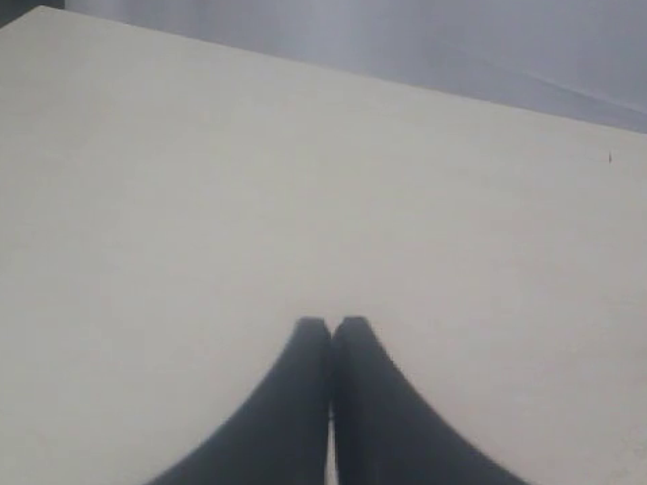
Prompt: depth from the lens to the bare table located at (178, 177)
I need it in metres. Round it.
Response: The depth is 0.47m.

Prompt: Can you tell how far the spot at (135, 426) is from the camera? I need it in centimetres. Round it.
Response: About 31cm from the camera.

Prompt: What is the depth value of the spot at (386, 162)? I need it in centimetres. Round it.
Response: Approximately 53cm.

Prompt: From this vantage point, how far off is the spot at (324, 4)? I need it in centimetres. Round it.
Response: Approximately 90cm.

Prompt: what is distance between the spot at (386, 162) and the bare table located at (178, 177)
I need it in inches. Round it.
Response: Roughly 7in in a straight line.

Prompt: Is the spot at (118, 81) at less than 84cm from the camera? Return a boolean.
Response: true

